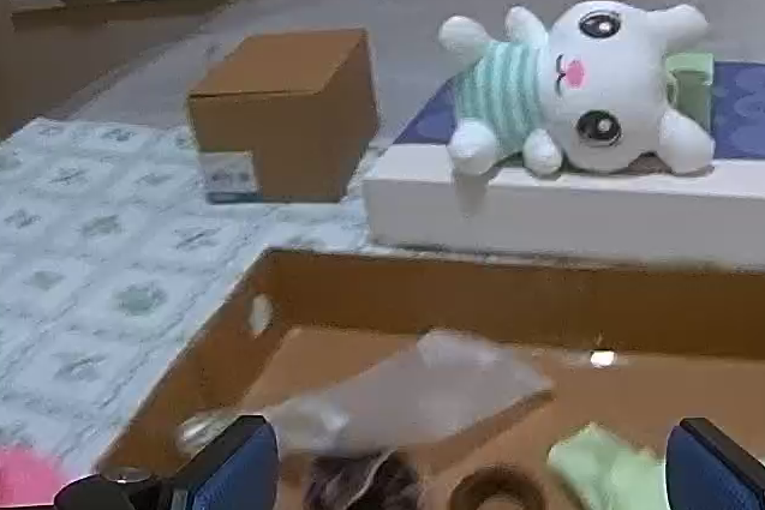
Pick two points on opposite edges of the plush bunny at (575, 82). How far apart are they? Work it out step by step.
Real span ≈ 11.6 cm
Opposite edges: (574, 6), (578, 167)
Span in pixels = √((578 − 574)² + (167 − 6)²) = 161 px
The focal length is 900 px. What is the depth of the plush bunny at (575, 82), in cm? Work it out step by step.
Depth = focal length × real span / span in pixels = 900 × 11.6 / 161 = 64.8 cm
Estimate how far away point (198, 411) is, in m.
0.48
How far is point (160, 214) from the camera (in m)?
0.76
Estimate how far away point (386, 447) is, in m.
0.45
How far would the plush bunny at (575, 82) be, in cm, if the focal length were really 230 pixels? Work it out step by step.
Depth = focal length × real span / span in pixels = 230 × 11.6 / 161 = 16.6 cm
